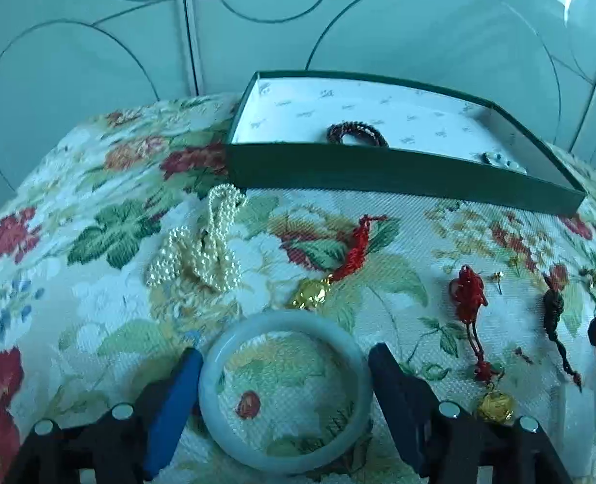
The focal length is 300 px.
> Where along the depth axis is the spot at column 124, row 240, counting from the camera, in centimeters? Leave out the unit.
16.9
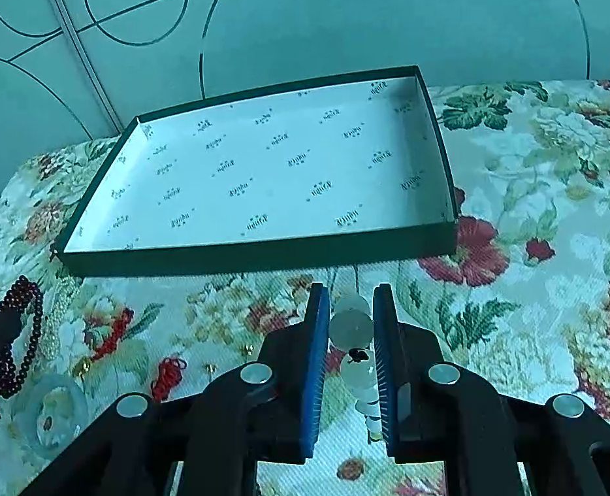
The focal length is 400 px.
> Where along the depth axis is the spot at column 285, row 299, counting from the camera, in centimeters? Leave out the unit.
27.1
